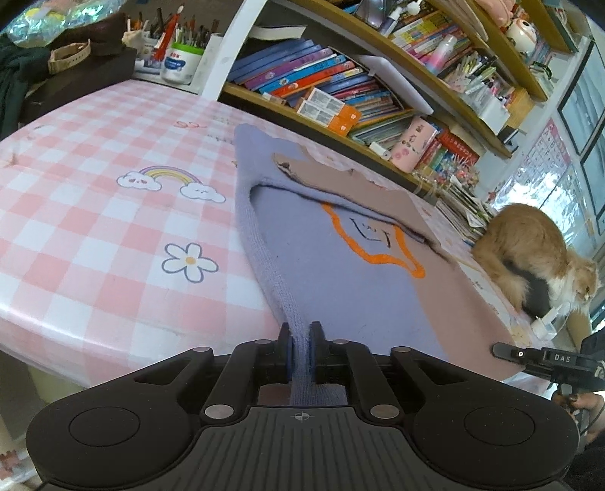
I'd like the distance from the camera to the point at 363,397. 6.4 cm
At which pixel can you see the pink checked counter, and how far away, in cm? 94,226, 15.4 cm
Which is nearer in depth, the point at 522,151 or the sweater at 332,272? The sweater at 332,272
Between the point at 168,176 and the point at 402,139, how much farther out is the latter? 45.5 cm
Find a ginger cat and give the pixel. 529,257
